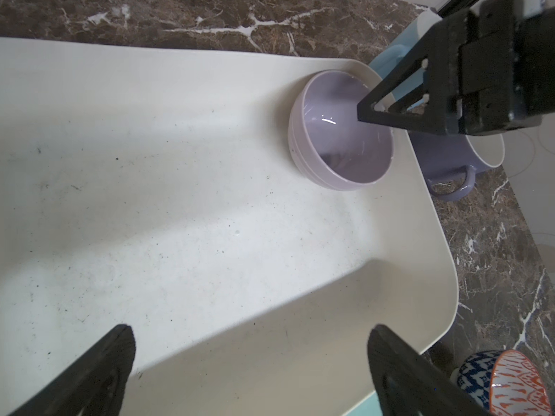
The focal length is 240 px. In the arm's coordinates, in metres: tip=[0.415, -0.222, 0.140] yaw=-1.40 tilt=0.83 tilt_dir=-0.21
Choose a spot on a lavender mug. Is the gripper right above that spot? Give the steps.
Lavender mug: pixel (447, 156)
Where the gripper would land: (194, 308)
Offset right in the picture ≈ 0.295 m
Offset up in the picture ≈ 0.157 m
Picture right, in the arm's axes = (cos(yaw), sin(yaw)) = (cos(-1.40), sin(-1.40)) = (0.170, -0.985)
Picture up, in the arm's axes = (-sin(yaw), cos(yaw)) = (0.985, 0.170)
Move = offset right × picture right + offset up × picture up = 0.295 × (0.170, -0.985) + 0.157 × (0.985, 0.170) = (0.205, -0.264) m
New position = tip + move = (0.415, -0.222) + (0.205, -0.264) = (0.620, -0.486) m
Distance to move = √(0.205² + (-0.264)²) = 0.334 m
Lined up (within 0.02 m)? 0.334 ≥ 0.02, so no
